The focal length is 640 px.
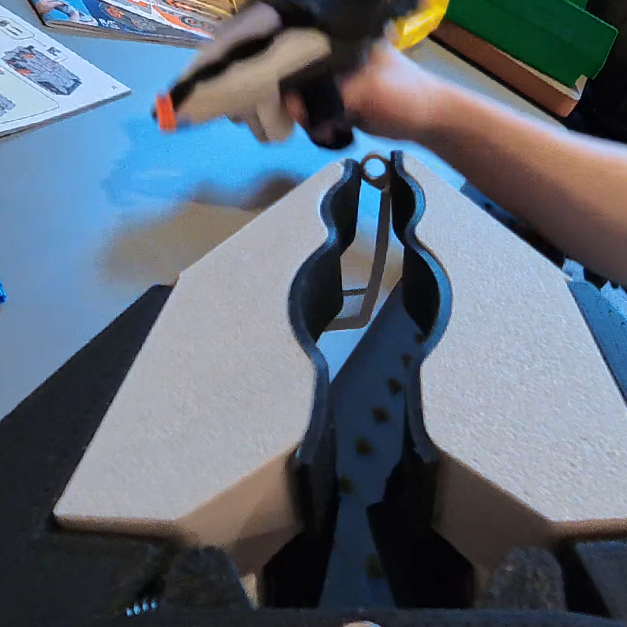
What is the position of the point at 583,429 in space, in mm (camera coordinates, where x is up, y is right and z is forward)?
(-13, 32, 73)

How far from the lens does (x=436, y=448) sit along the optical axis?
0.240 ft

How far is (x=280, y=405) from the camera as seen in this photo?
80 millimetres

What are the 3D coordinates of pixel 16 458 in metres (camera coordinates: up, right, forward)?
(-0.015, -0.032, 0.078)

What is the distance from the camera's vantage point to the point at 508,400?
0.077 m

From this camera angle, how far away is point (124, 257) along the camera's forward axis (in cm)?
32.3

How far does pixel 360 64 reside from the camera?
0.348m

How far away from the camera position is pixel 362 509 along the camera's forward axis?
0.839ft

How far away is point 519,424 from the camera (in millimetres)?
74

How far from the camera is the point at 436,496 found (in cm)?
7.5

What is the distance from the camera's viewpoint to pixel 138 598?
6.6cm

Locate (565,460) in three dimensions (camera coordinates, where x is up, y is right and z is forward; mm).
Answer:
(-16, 28, 70)
